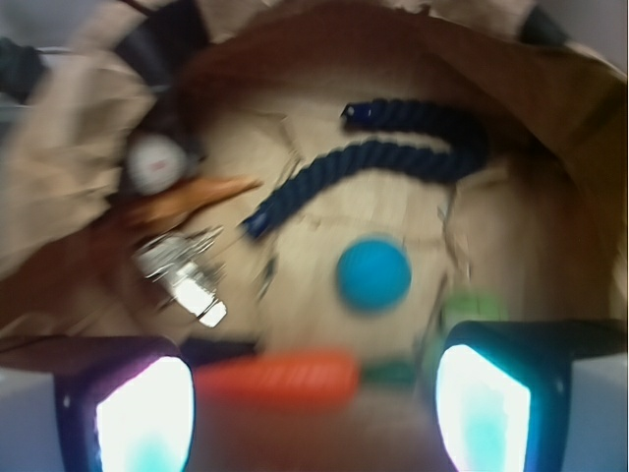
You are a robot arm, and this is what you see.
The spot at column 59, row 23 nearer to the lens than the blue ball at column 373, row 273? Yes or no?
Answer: No.
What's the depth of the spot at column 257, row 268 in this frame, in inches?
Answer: Its depth is about 8 in.
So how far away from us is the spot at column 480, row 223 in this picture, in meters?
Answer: Roughly 0.19 m from the viewpoint.
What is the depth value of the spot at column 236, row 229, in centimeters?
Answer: Close to 19 cm.
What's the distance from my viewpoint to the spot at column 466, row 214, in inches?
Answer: Approximately 8 in.
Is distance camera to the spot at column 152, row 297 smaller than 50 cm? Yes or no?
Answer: Yes.
